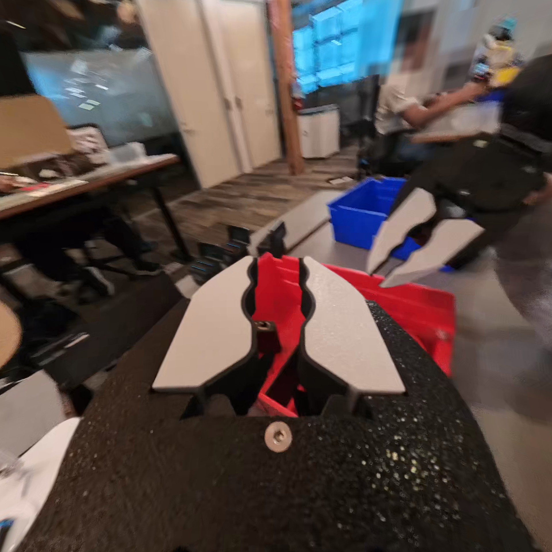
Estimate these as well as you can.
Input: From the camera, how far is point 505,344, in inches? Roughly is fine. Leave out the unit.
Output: 13
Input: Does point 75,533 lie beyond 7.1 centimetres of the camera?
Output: no
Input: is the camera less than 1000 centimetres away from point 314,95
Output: yes
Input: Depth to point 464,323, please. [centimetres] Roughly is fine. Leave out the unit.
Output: 35
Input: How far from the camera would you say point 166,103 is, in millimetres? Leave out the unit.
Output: 3330
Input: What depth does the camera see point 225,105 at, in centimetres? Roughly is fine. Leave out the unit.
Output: 394
